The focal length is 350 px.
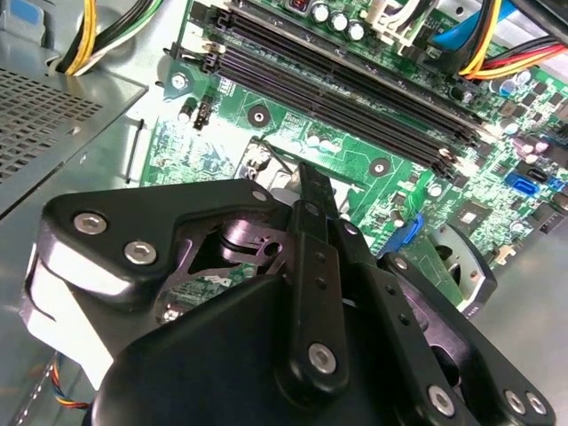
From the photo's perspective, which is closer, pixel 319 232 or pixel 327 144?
pixel 319 232

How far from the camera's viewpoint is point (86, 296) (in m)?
0.07

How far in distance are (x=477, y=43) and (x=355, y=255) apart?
0.09m

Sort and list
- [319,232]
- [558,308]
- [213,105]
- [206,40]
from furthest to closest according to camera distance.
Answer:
[558,308], [213,105], [206,40], [319,232]

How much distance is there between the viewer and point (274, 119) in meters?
0.19

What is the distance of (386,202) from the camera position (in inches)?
8.60

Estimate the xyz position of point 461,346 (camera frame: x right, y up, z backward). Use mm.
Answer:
(51, -39, -99)

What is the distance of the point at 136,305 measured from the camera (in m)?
0.07

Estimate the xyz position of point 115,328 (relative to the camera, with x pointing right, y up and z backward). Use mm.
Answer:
(-32, -23, -66)

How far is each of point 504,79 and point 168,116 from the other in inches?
6.77

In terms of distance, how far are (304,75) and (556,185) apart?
6.21 inches

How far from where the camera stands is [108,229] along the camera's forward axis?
0.241 ft

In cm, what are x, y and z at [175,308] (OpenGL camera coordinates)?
(-7.9, -7.3, -25.9)

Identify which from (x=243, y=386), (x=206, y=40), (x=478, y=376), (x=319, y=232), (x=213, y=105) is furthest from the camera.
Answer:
(x=213, y=105)

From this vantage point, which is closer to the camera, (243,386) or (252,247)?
(243,386)

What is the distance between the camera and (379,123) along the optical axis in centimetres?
18.8

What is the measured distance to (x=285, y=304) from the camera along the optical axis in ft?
0.26

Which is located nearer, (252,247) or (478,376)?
(478,376)

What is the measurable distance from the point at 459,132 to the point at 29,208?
191 millimetres

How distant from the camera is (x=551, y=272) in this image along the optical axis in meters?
0.23

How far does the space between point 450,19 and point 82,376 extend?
275 mm

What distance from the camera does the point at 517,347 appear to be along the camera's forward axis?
243 mm
